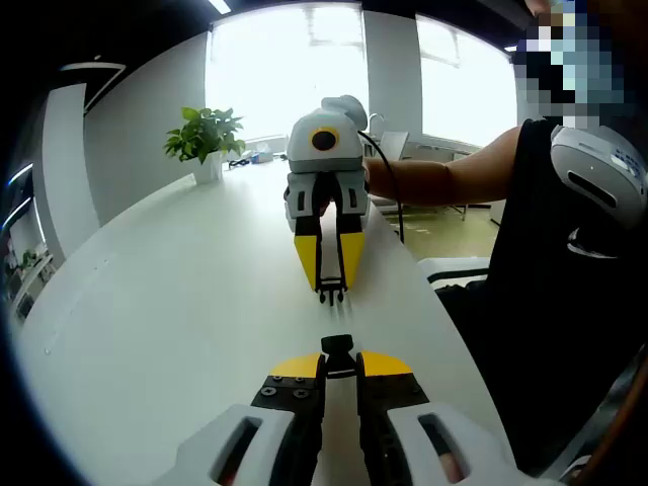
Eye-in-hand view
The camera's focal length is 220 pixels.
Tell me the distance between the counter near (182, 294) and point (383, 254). Looks like 9.4 inches.
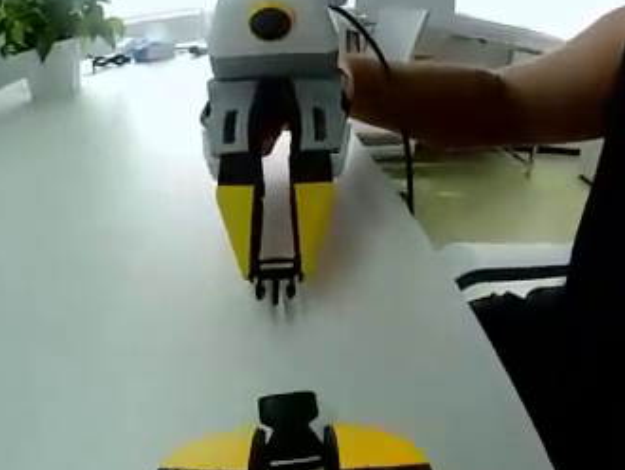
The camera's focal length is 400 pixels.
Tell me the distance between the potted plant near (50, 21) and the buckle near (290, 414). Looks like 35.0 inches.
